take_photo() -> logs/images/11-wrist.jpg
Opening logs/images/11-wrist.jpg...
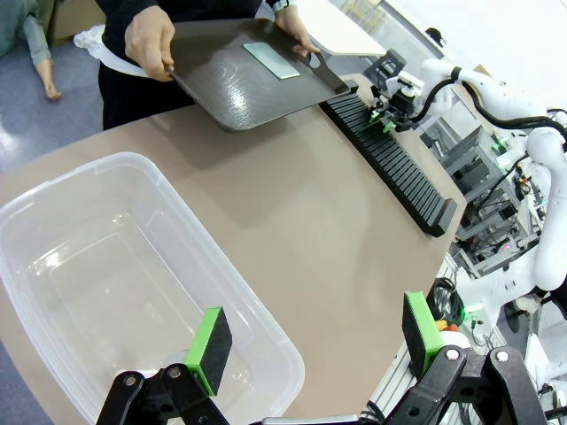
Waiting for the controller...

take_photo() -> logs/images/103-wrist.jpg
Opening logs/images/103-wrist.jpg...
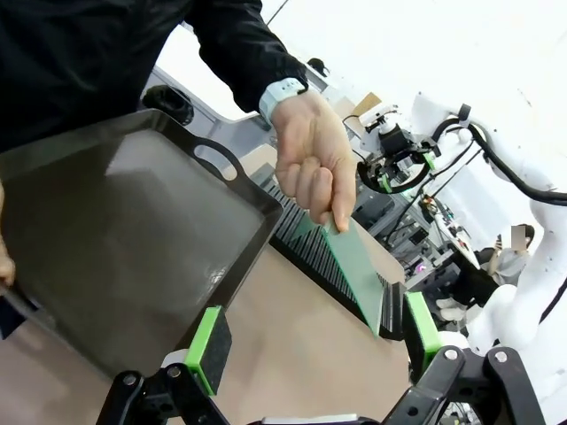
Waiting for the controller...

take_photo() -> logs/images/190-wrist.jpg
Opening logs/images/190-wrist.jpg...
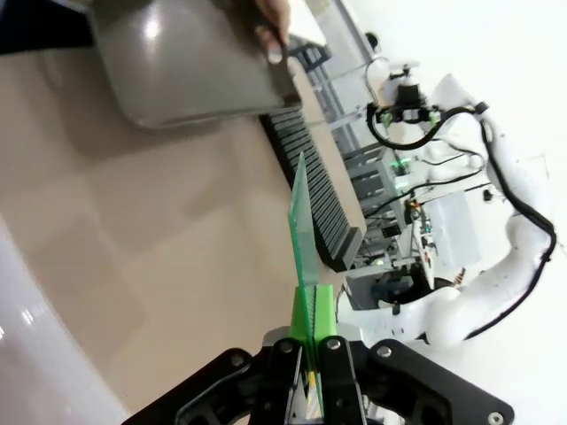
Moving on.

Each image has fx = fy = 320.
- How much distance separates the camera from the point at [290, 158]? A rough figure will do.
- approx. 652 millimetres
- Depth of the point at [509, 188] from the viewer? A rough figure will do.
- approx. 632 millimetres
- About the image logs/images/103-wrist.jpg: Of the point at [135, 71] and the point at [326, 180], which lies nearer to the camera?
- the point at [326, 180]
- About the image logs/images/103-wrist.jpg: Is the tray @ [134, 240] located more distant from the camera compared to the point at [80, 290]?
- yes
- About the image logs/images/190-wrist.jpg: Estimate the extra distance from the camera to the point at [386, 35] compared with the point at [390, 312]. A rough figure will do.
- approx. 2350 millimetres
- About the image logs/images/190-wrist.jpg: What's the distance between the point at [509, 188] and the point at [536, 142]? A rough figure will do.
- approx. 3663 millimetres
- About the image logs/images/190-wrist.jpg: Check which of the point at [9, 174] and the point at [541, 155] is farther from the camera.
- the point at [541, 155]
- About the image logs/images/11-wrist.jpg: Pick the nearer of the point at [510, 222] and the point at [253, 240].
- the point at [253, 240]
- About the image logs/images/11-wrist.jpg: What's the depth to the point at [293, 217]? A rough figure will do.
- approx. 561 millimetres
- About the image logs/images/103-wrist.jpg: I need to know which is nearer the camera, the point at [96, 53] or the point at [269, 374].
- the point at [96, 53]
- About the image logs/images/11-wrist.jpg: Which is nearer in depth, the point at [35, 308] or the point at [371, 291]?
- the point at [35, 308]
